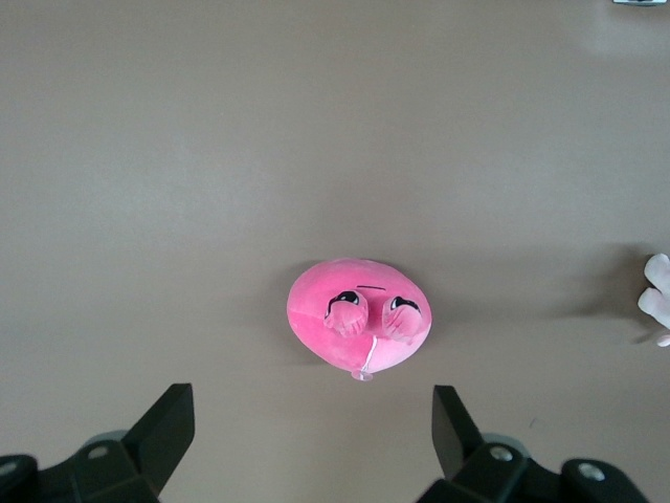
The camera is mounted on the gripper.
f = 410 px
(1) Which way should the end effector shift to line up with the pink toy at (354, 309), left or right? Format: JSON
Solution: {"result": "right"}
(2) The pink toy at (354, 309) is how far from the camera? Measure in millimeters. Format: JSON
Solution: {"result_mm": 428}
